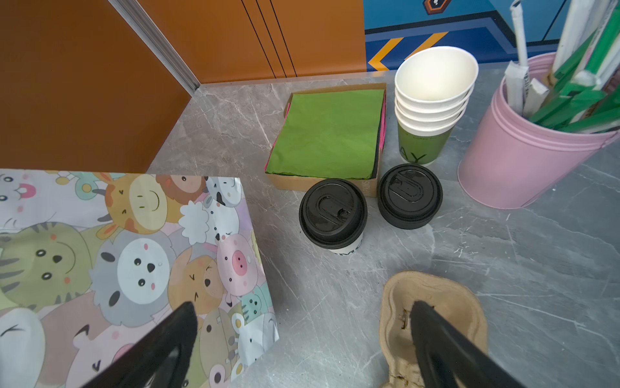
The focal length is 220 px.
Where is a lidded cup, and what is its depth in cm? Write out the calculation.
Position in the image: (332, 211)
Endpoints: (299, 209), (366, 221)
Apparent size = sqrt((366 - 299)**2 + (221 - 209)**2) = 68 px
True size ~ 8.7 cm
Distance from the camera = focal length * true size / apparent size = 220 * 8.7 / 68 = 28.1 cm
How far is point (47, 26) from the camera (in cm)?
48.0
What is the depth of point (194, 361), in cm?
19.0
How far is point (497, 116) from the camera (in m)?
0.239
